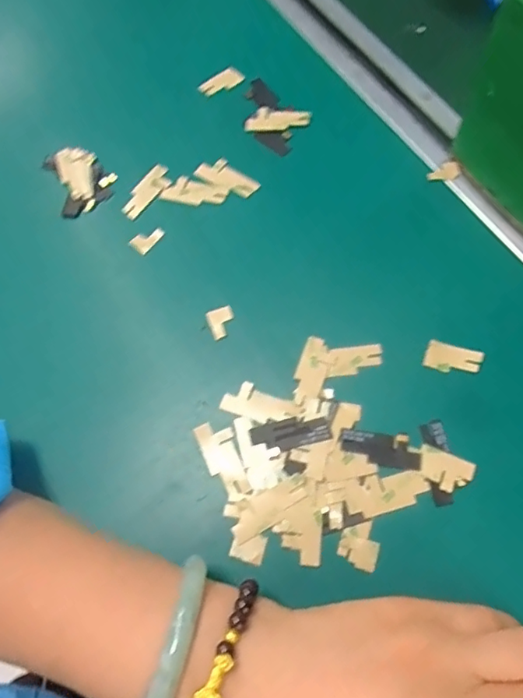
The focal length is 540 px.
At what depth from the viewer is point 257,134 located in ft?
1.156

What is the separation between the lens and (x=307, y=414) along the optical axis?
276 mm

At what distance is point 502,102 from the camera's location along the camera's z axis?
27.7 centimetres

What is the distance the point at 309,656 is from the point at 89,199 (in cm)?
27.8

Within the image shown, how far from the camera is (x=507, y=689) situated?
187mm

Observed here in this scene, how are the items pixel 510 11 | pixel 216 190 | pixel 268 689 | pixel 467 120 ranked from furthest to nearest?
1. pixel 216 190
2. pixel 467 120
3. pixel 510 11
4. pixel 268 689

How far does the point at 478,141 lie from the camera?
0.305 meters

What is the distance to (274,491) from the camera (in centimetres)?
26.3

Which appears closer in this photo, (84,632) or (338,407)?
(84,632)

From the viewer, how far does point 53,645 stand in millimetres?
199

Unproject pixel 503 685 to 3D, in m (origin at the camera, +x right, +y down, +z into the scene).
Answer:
(0.084, 0.117, 0.187)

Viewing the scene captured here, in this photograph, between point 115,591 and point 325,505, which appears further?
point 325,505

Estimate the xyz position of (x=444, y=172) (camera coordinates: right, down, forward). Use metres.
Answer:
(0.112, -0.108, 0.329)

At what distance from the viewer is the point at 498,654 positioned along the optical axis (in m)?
0.193

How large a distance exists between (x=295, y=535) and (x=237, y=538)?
0.027m

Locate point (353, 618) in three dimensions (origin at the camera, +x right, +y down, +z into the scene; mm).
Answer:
(35, 104, 207)

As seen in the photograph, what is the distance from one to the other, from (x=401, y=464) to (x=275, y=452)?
62 millimetres

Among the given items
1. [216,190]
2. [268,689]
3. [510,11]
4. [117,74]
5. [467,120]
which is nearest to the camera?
[268,689]

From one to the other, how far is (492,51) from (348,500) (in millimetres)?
231

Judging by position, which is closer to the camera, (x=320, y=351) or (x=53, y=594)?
(x=53, y=594)

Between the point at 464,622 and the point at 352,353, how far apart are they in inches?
5.31

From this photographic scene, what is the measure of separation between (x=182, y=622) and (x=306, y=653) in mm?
47

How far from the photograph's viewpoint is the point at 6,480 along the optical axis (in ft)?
0.765
